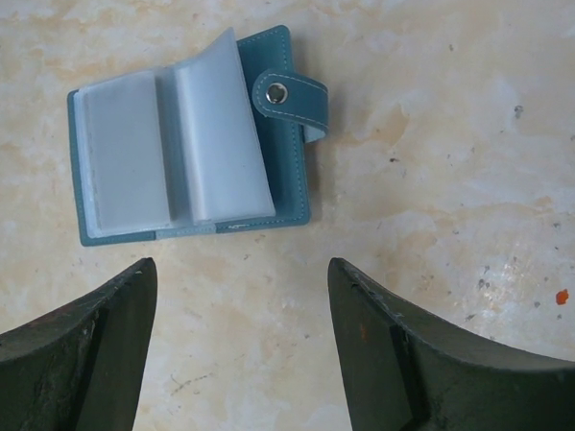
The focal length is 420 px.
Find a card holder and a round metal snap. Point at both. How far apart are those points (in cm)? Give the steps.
Card holder: at (189, 130), depth ≈ 23.8 cm
Round metal snap: at (277, 91), depth ≈ 18.9 cm
Offset across the image ≈ 4.8 cm
Depth offset = 23.8 - 18.9 = 4.9 cm
Straight-line distance = sqrt(offset across the image^2 + depth offset^2) = sqrt(4.8^2 + 4.9^2) = 6.9 cm
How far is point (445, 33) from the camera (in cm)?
20.4
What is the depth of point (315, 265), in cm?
22.6
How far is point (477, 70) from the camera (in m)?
0.20
